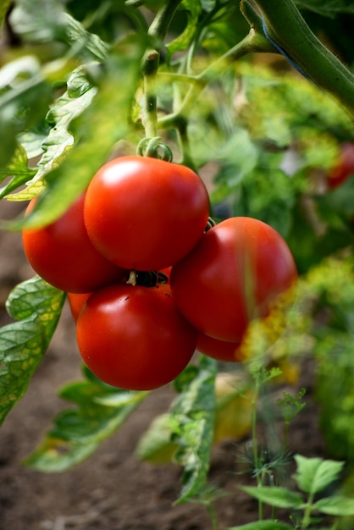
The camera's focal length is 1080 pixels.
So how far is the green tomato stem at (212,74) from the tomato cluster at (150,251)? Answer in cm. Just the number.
18.0
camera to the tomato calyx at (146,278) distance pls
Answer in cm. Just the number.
64.3
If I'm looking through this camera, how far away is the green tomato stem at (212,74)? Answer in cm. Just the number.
71.3
